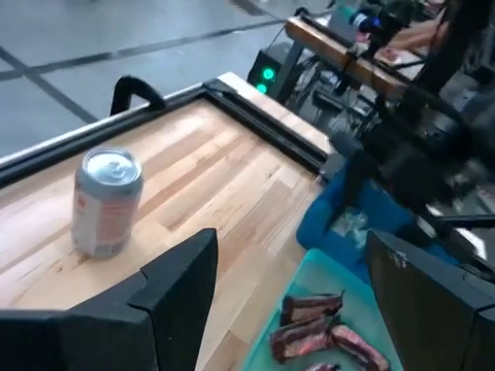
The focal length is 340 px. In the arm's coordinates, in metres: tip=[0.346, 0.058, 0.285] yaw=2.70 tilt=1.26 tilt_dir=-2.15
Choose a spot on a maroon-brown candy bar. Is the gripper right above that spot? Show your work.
Maroon-brown candy bar: pixel (302, 308)
Spot straight below the gripper: below the picture
Gap right in the picture ≈ 0.151 m
Gap up in the picture ≈ 0.156 m
Picture right, in the arm's axes = (cos(yaw), sin(yaw)) = (cos(2.70), sin(2.70)) = (-0.904, 0.427)
Picture up, in the arm's axes = (-sin(yaw), cos(yaw)) = (-0.427, -0.904)
Move = gap right * picture right + gap up * picture up = 0.151 * (-0.904, 0.427) + 0.156 * (-0.427, -0.904) = (-0.203, -0.077) m
New position = tip + move = (0.346, 0.058) + (-0.203, -0.077) = (0.143, -0.019) m
Length of the move = sqrt((-0.203)^2 + (-0.077)^2) = 0.217 m
Lined up (within 0.02 m)? 0.217 >= 0.02, so no
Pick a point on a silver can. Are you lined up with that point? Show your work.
Silver can: pixel (108, 174)
Spot straight below the gripper: below the picture
Gap right in the picture ≈ -0.107 m
Gap up in the picture ≈ 0.188 m
Picture right, in the arm's axes = (cos(yaw), sin(yaw)) = (cos(2.70), sin(2.70)) = (-0.904, 0.427)
Picture up, in the arm's axes = (-sin(yaw), cos(yaw)) = (-0.427, -0.904)
Move = gap right * picture right + gap up * picture up = -0.107 * (-0.904, 0.427) + 0.188 * (-0.427, -0.904) = (0.016, -0.216) m
New position = tip + move = (0.346, 0.058) + (0.016, -0.216) = (0.362, -0.158) m
Length of the move = sqrt(0.016^2 + (-0.216)^2) = 0.217 m
Lined up (within 0.02 m)? 0.217 >= 0.02, so no
